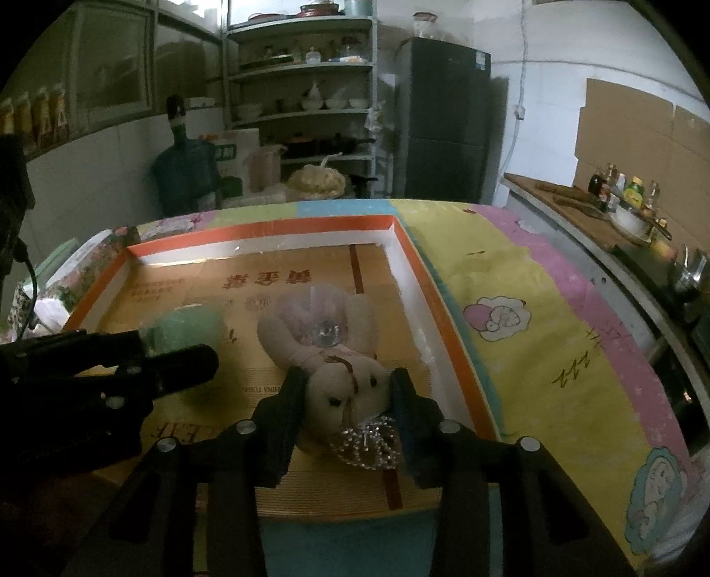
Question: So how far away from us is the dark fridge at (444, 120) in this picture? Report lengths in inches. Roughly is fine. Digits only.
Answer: 55

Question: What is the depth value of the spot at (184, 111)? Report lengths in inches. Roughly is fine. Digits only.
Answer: 27

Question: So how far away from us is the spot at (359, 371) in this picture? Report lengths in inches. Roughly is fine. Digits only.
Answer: 4

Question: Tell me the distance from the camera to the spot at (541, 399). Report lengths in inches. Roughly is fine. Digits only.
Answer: 5

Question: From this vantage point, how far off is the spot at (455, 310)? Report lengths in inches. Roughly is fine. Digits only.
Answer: 8

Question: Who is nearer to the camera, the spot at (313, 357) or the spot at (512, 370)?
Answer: spot at (313, 357)

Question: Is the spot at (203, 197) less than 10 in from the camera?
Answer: Nope.

